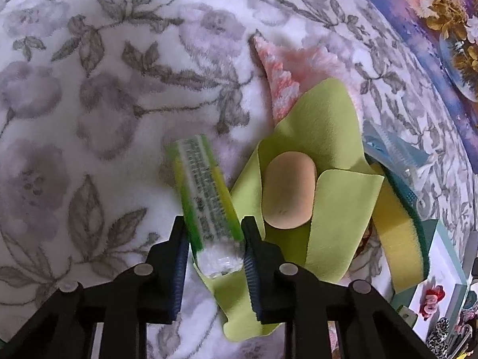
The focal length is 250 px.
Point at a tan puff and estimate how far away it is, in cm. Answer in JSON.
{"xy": [289, 190], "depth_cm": 13.8}
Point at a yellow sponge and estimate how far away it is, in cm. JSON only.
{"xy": [399, 246], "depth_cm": 10.7}
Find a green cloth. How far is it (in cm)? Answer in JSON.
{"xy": [329, 206], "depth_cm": 12.7}
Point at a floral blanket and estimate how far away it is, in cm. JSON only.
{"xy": [34, 86], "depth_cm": 14.2}
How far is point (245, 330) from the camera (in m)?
0.14
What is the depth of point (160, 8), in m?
0.18
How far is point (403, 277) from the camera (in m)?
0.11
